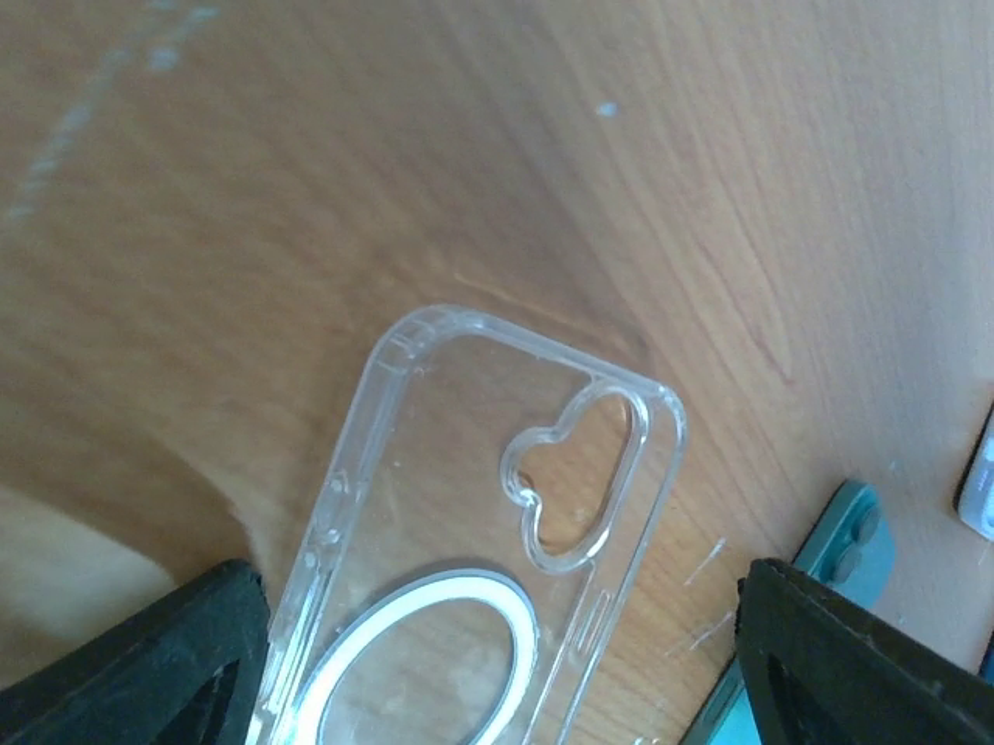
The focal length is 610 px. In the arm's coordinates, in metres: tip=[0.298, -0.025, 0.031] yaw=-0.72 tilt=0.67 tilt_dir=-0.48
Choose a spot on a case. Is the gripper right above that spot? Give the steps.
Case: pixel (426, 497)
Going straight down, the gripper lands at: (422, 532)
Gap right in the image ≈ 0.002 m
Gap up in the image ≈ 0.007 m
Image right, in the arm's axes = (cos(yaw), sin(yaw)) = (cos(-0.72), sin(-0.72)) = (0.752, -0.659)
Image up, in the arm's axes = (-sin(yaw), cos(yaw)) = (0.659, 0.752)
Move = gap right × image right + gap up × image up = 0.002 × (0.752, -0.659) + 0.007 × (0.659, 0.752) = (0.006, 0.004) m
Goal = tip + move = (0.298, -0.025) + (0.006, 0.004) = (0.304, -0.021) m
Distance to move = √(0.006² + 0.004²) = 0.007 m
Lined up (within 0.02 m)? 0.007 < 0.02, so yes
